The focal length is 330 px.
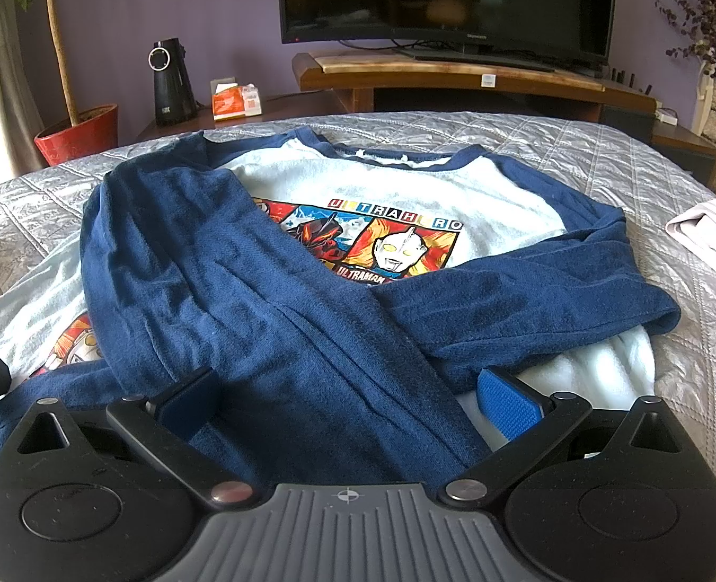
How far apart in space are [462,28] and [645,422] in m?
1.183

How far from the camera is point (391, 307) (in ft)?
0.502

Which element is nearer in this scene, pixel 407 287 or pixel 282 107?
pixel 407 287

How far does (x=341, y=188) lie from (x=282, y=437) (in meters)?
0.171

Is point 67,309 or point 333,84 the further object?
point 333,84

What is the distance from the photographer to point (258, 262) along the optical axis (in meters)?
0.172

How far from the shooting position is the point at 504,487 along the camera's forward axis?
2.46 inches

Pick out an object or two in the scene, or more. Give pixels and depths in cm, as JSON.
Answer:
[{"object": "shirt", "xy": [395, 201], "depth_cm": 22.9}]

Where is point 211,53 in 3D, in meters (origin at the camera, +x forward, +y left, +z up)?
(0.988, 0.512, 0.828)

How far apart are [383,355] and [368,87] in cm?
85.2

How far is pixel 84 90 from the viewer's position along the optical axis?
885mm

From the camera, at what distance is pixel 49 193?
271mm

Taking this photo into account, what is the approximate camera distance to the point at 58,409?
0.074 metres

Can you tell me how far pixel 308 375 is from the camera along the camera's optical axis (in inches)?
5.14

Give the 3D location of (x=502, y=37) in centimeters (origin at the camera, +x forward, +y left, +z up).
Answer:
(89.7, -47.7, 82.0)

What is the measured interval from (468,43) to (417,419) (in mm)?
1206

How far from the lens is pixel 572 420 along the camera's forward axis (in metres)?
0.082

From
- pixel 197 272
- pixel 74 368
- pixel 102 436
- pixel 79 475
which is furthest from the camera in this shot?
pixel 197 272
